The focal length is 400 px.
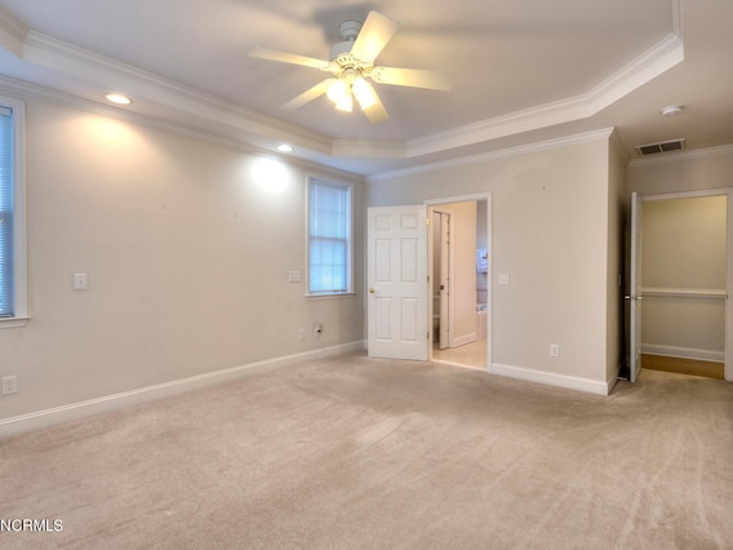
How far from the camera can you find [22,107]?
9.50 feet

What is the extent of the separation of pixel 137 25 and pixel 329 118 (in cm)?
187

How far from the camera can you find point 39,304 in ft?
9.79

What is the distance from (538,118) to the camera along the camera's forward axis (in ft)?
12.5

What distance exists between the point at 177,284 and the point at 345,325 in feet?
7.99

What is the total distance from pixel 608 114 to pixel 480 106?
1.06 metres

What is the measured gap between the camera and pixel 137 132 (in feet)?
11.6

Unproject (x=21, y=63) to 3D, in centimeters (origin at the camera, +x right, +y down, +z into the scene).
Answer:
(-228, -139, 262)

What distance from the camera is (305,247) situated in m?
5.03

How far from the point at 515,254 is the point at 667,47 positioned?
224 cm

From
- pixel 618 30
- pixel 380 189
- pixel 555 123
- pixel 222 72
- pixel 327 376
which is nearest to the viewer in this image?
pixel 618 30

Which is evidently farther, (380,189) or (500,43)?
(380,189)

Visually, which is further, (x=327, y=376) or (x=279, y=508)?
(x=327, y=376)

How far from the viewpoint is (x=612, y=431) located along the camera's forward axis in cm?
300

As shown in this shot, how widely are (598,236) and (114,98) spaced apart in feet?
14.6

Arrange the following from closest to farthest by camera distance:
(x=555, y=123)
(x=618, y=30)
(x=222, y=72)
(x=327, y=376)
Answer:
(x=618, y=30) < (x=222, y=72) < (x=555, y=123) < (x=327, y=376)

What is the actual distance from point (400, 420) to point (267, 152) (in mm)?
3204

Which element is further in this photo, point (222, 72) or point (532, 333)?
point (532, 333)

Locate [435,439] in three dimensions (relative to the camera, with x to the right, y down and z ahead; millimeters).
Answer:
(486, 1161, 2843)

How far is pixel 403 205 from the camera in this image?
5378 millimetres

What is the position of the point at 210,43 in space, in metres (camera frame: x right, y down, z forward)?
(-1.05, -1.56, 2.70)

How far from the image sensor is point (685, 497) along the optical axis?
7.10 feet

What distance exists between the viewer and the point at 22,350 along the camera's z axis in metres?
2.92
